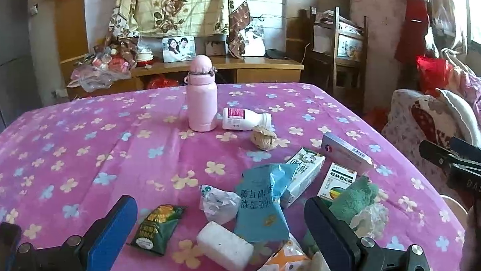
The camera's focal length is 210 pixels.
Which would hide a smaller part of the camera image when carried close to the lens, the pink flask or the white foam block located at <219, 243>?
the white foam block
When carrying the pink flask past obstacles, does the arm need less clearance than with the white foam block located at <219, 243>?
no
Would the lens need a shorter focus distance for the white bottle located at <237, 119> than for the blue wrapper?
no
